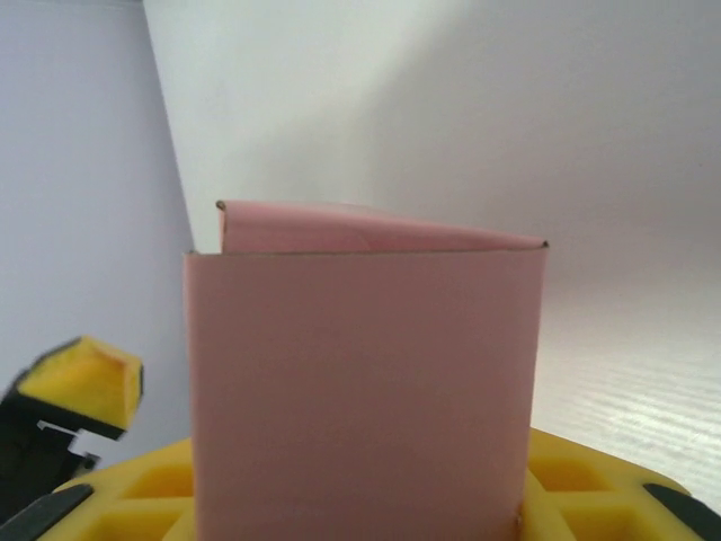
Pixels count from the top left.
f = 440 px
[INFO] depth at the spot at [581, 86]: 0.147 meters
[INFO] line length the spot at [478, 28] to the spot at [578, 191]: 0.078 meters
[INFO] 3D dist the spot at [582, 331] to the spot at [602, 473]: 0.111 meters
